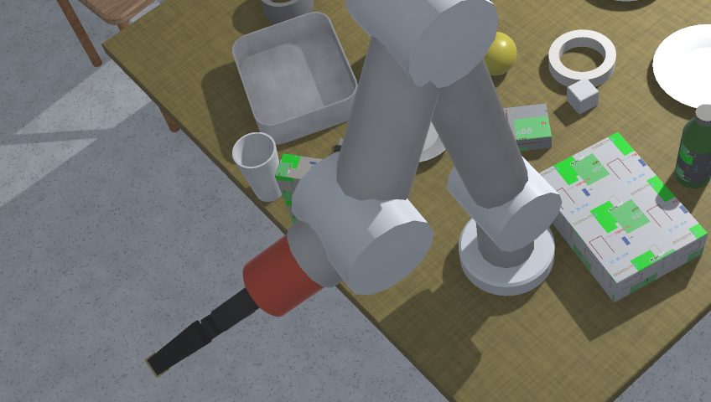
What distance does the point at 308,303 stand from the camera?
2387mm

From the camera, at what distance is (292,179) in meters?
1.39

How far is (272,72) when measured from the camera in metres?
1.75

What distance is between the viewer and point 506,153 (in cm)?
119.6

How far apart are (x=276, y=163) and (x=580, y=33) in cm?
56.4

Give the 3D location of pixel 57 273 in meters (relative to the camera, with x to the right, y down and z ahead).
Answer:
(-0.763, 0.186, 2.547)

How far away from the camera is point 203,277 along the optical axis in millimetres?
2473

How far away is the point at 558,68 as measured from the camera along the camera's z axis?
163.5 cm

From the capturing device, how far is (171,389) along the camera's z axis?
231.7 cm

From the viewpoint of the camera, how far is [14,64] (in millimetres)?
2987

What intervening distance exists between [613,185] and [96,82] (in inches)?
73.18

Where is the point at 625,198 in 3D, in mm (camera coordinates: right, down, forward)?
(392, -3, 1441)

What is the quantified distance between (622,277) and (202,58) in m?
0.86

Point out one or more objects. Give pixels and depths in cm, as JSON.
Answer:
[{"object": "cube", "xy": [582, 95], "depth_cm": 158.2}, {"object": "box", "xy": [621, 217], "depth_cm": 142.5}]

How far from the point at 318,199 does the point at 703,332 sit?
1.45 metres

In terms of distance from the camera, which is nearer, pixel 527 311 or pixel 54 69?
pixel 527 311

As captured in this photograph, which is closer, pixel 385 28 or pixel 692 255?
pixel 385 28

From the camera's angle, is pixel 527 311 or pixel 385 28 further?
pixel 527 311
